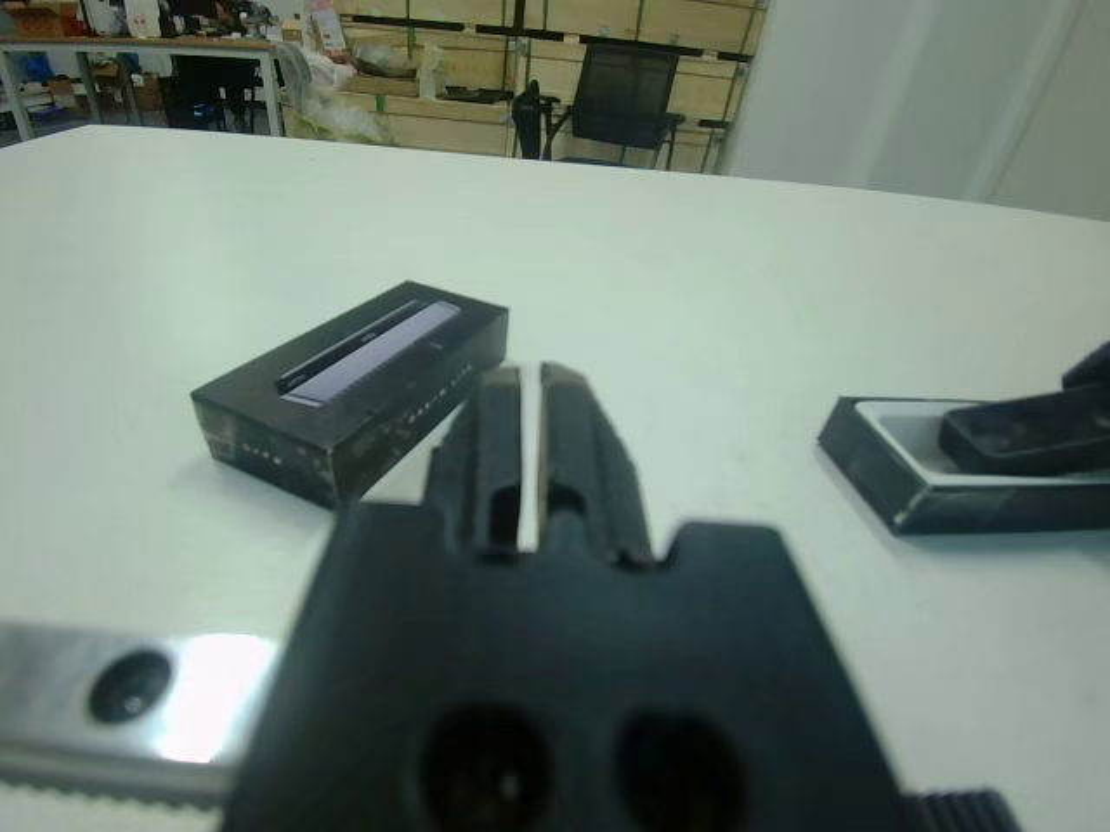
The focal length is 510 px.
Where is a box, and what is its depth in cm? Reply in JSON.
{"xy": [314, 416], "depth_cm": 15.6}
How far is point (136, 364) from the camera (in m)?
0.212
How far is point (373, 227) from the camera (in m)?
0.378
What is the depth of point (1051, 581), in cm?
15.7
